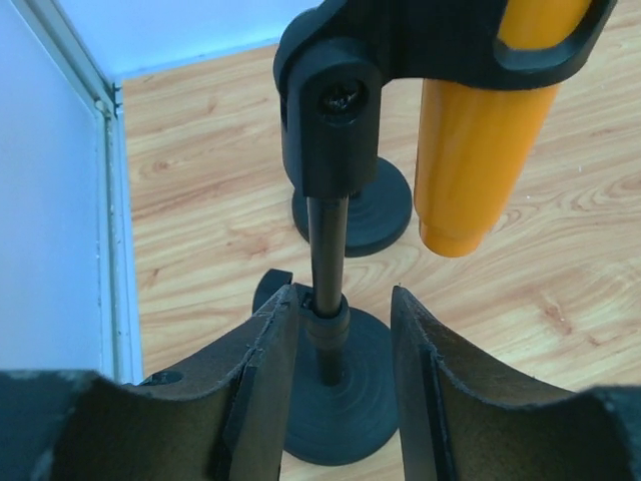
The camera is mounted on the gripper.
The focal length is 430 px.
How far is pixel [433, 406] from me, looking through this camera? Reply in plain English.
Answer: About 7.4 centimetres from the camera.
Pixel [551, 339] or pixel [168, 446]: which one is farther away from the camera? Reply in plain English.
Answer: pixel [551, 339]
From this vantage point, how far off is pixel [80, 90]? Reply in plain English.
Answer: Maybe 52.1 centimetres.
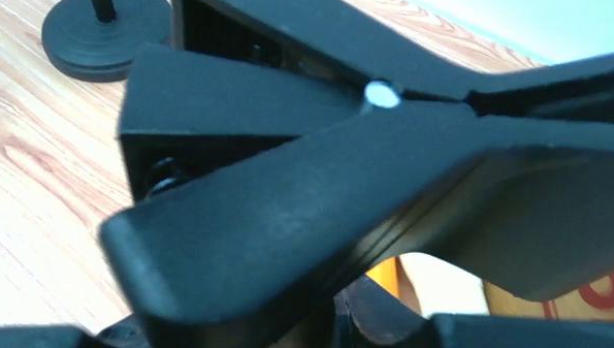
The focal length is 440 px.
How far is pixel [452, 250] from me, looking through this camera? Reply in plain English.
Answer: About 8.5 centimetres from the camera.
Pixel [548, 7] or pixel [323, 69]: which one is farther away from the camera? Reply in plain English.
Answer: pixel [548, 7]
From this vantage point, how far off is pixel [612, 165]? Reply in plain English.
Answer: Maybe 6.6 centimetres.
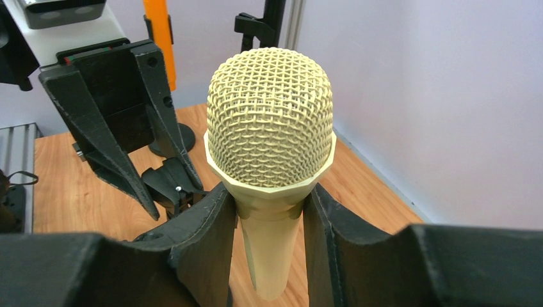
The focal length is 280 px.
How far is pixel [466, 19] from me, looking through this camera? Reply in plain English.
Answer: About 45.6 centimetres from the camera.
Pixel [383, 203] or pixel [127, 63]: which one is farther away from the camera? Reply in plain English.
Answer: pixel [383, 203]
From this vantage point, how far off is pixel [79, 78]? Reply in plain English.
Answer: Maybe 17.8 centimetres.
